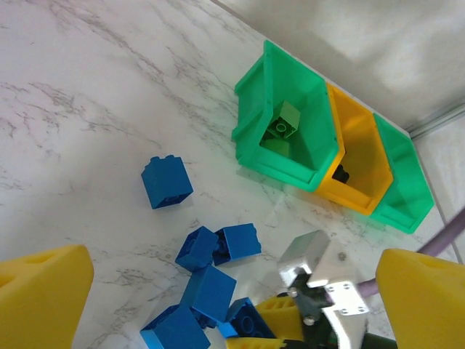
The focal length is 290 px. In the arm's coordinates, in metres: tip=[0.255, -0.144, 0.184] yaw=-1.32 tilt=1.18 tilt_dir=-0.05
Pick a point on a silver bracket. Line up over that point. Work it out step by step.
Silver bracket: pixel (316, 262)
Going straight down, the gripper lands at: (105, 310)
Offset right in the image ≈ 0.086 m
Offset up in the image ≈ 0.022 m
Image right, in the arm's axes = (cos(yaw), sin(yaw)) = (cos(-1.32), sin(-1.32)) = (0.248, -0.969)
Image up, in the arm's axes = (-sin(yaw), cos(yaw)) = (0.969, 0.248)
Move = offset right × image right + offset up × image up = 0.086 × (0.248, -0.969) + 0.022 × (0.969, 0.248) = (0.043, -0.078) m
New position = tip + move = (0.255, -0.144) + (0.043, -0.078) = (0.298, -0.222) m
Distance to move = √(0.043² + (-0.078)²) = 0.089 m
Lined up before the move (within 0.02 m)? 0.089 ≥ 0.02, so no
